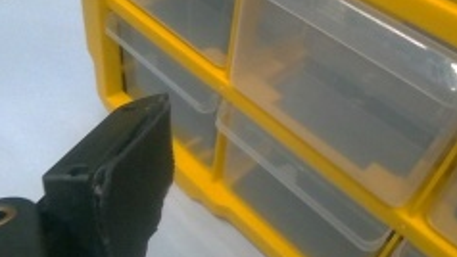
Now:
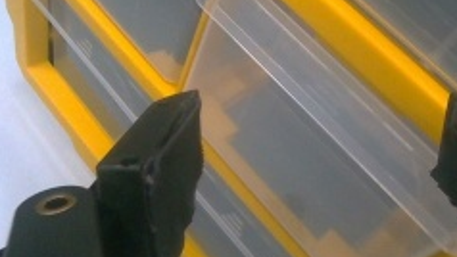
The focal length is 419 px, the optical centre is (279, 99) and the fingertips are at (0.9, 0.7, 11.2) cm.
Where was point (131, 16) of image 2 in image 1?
[184, 23]
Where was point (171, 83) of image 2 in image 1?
[221, 67]
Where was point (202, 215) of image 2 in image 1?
[257, 173]
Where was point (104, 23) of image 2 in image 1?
[164, 35]
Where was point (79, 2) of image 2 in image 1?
[143, 23]
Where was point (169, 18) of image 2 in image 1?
[215, 27]
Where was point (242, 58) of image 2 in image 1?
[277, 37]
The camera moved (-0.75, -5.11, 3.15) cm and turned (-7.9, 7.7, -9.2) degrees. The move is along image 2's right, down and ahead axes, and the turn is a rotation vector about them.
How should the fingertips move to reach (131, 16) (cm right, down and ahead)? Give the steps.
In image 1: (184, 23)
Lens distortion: small
Without the rotation = (184, 23) rotated by (7.9, -7.7, 9.2) degrees = (137, -63)
Parallax in y = -63 - 16 = -79 px
Pixels from centre = -63 - 99 = -162 px
Depth = (focal length * move down - pixels from centre * move ahead) / parallax = (419 * (-5.11) - (-162) * 3.15) / (-79) = (-2141.09 - (-510.3)) / (-79) = -1630.79 / (-79) = 20.6 cm
Right of the camera = (x - centre x) * depth / focal length = (131 - 279) * 20.6 / 419 = -7.3 cm
Down from the camera = (y - centre y) * depth / focal length = (16 - 99) * 20.6 / 419 = -4.1 cm
Offset = (right, down, depth) - fingertips = (-7.3, -4.1, 20.6) - (0.9, 0.7, 11.2) = (-8.2, -4.8, 9.4) cm
Would the fingertips close on that exact spot? no
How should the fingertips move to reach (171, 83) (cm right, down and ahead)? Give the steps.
In image 1: (221, 67)
Lens distortion: small
Without the rotation = (221, 67) rotated by (7.9, -7.7, 9.2) degrees = (171, -8)
Parallax in y = -8 - 83 = -91 px
Pixels from centre = -8 - 99 = -107 px
Depth = (focal length * move down - pixels from centre * move ahead) / parallax = (419 * (-5.11) - (-107) * 3.15) / (-91) = (-2141.09 - (-337.05)) / (-91) = -1804.04 / (-91) = 19.8 cm
Right of the camera = (x - centre x) * depth / focal length = (171 - 279) * 19.8 / 419 = -5.1 cm
Down from the camera = (y - centre y) * depth / focal length = (83 - 99) * 19.8 / 419 = -0.8 cm
Offset = (right, down, depth) - fingertips = (-5.1, -0.8, 19.8) - (0.9, 0.7, 11.2) = (-6.0, -1.5, 8.6) cm
Would the fingertips close on that exact spot? no
